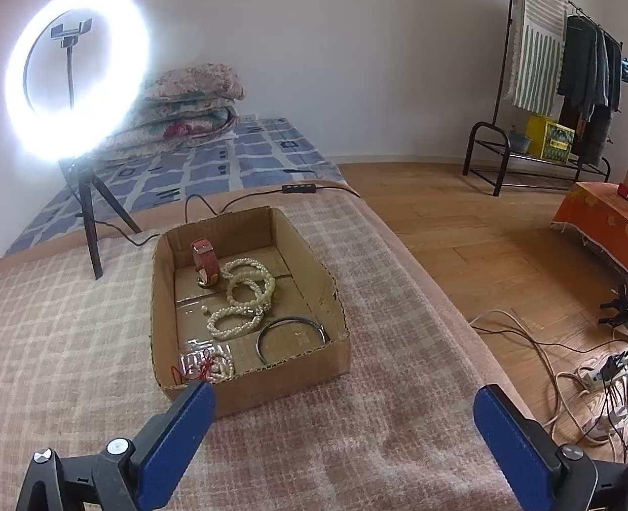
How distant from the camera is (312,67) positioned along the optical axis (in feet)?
4.842

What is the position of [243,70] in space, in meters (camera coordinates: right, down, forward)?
(-0.383, -0.972, 1.400)

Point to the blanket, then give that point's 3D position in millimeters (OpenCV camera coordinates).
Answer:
[339, 496], at (16, 179, 182)

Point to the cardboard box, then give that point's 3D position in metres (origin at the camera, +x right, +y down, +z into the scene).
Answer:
(243,395), at (-0.059, 0.111, 0.230)

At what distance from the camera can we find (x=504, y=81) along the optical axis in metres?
1.391

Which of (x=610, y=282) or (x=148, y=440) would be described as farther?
(x=610, y=282)

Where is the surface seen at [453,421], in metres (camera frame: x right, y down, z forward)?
(0.125, 0.147, 0.231)

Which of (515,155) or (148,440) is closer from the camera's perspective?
(148,440)

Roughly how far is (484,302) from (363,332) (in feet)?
2.278

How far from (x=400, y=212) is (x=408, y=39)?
3.642 feet

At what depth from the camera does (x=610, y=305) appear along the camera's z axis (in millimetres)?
753

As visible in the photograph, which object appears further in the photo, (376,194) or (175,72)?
(376,194)

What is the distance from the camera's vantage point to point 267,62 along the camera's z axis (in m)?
1.408

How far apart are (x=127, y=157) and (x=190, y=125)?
0.281 meters

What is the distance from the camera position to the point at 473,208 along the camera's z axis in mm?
1381

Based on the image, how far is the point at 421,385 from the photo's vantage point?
266 millimetres

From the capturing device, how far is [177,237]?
0.408m

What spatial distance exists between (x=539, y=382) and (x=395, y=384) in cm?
61.1

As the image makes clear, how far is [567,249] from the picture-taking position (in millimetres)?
1107
